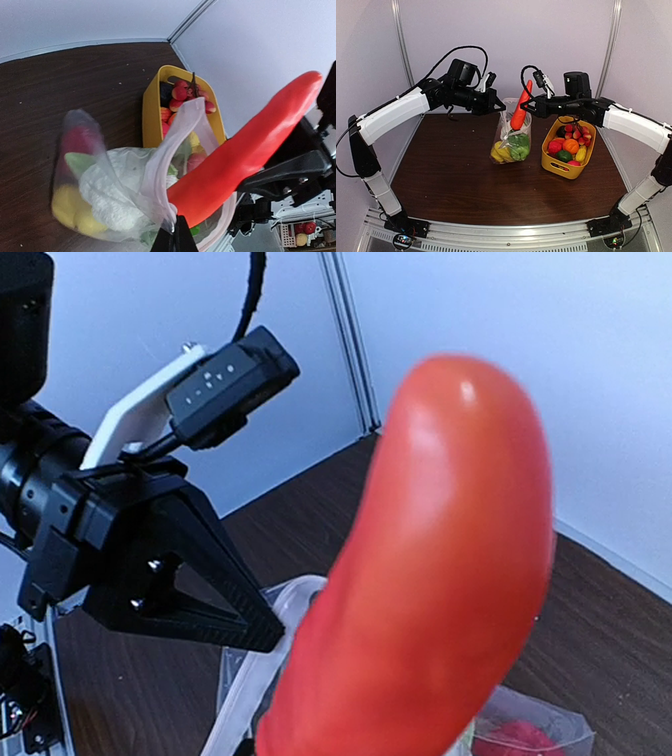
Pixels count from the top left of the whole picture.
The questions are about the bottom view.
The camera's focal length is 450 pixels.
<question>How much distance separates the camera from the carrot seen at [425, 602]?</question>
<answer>1.8 in</answer>
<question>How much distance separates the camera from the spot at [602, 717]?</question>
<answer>14.5 in</answer>
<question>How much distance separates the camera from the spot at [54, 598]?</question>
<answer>5.9 in</answer>
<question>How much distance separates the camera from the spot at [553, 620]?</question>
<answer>18.7 in</answer>
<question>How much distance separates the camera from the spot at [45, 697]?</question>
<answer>20.4 in</answer>
